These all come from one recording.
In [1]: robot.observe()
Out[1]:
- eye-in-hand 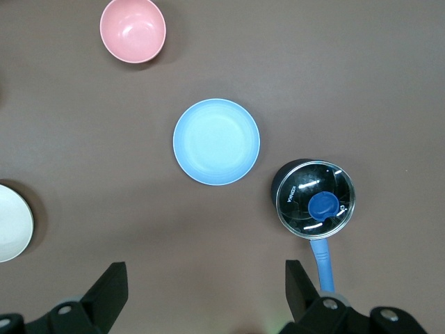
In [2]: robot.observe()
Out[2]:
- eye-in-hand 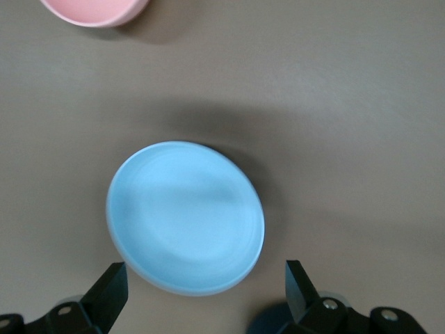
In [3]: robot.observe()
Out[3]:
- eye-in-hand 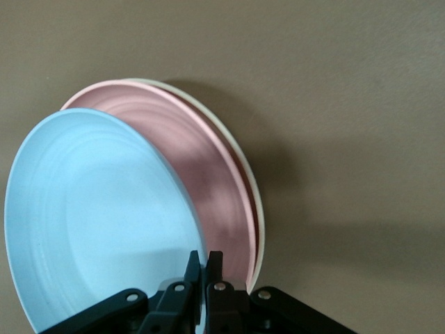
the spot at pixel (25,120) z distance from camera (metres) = 0.296
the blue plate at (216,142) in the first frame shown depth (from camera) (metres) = 0.640
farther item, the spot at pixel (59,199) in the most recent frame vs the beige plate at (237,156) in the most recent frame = spot at pixel (59,199) in the most recent frame
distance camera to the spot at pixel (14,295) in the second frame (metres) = 0.435
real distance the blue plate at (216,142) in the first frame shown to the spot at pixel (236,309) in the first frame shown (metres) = 0.434
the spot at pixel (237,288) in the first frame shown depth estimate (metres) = 0.685
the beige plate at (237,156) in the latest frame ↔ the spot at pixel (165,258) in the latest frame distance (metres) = 0.092
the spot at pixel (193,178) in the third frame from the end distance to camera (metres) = 0.631
